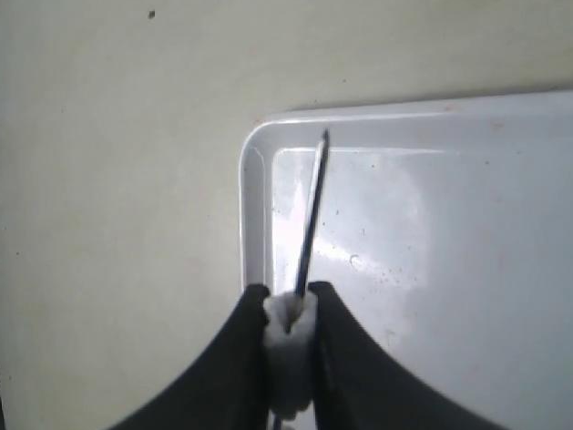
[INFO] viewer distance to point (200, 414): 65 millimeters
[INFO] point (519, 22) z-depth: 155 millimeters
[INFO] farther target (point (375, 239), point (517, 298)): point (375, 239)
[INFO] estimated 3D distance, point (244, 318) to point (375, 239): 119 millimeters
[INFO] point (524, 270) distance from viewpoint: 163 millimeters
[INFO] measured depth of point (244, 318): 97 millimeters
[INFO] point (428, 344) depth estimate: 192 millimeters
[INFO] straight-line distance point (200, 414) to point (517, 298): 139 millimeters
